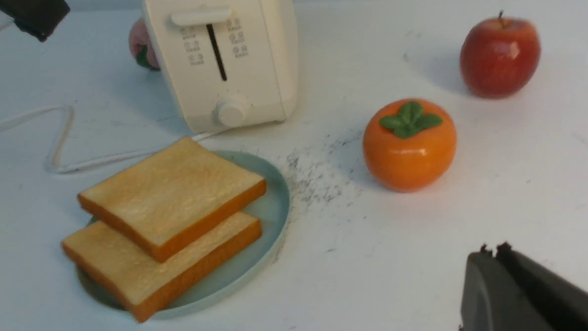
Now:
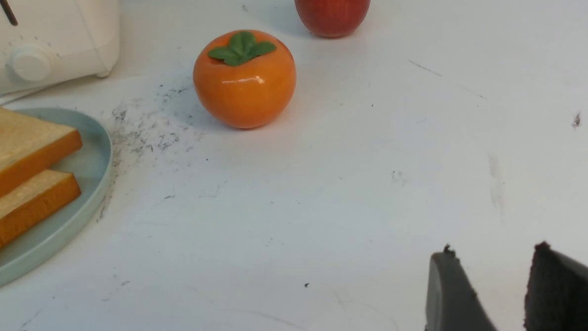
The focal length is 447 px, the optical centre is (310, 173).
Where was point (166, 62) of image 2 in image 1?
[333, 112]
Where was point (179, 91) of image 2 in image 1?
[343, 143]
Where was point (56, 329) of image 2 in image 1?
out of view
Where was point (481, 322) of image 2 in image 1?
on the gripper
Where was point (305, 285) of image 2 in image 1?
out of view
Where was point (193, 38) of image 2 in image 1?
[357, 89]
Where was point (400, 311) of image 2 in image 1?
out of view
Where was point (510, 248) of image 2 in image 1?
out of view
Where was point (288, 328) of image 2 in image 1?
out of view
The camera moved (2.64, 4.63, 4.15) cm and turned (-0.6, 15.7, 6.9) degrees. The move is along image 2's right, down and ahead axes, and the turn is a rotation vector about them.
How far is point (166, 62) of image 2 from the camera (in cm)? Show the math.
Same point in image 1: (333, 112)
Lens distortion: small
Corrected for the turn = (333, 112) rotated by (0.6, -15.7, -6.9) degrees = (201, 111)
Parallax in y = 111 - 62 = 49 px
Pixels from centre = 111 - 173 = -62 px
Depth = (focal length * move down - pixels from centre * move ahead) / parallax = (447 * 4.63 - (-62) * 4.15) / 49 = (2069.61 - (-257.3)) / 49 = 2326.91 / 49 = 47.5 cm
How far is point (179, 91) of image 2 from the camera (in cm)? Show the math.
Same point in image 1: (343, 143)
Lens distortion: small
Corrected for the turn = (343, 143) rotated by (0.6, -15.7, -6.9) degrees = (215, 141)
Parallax in y = 141 - 91 = 50 px
Pixels from centre = 141 - 173 = -32 px
Depth = (focal length * move down - pixels from centre * move ahead) / parallax = (447 * 4.63 - (-32) * 4.15) / 50 = (2069.61 - (-132.8)) / 50 = 2202.41 / 50 = 44.0 cm
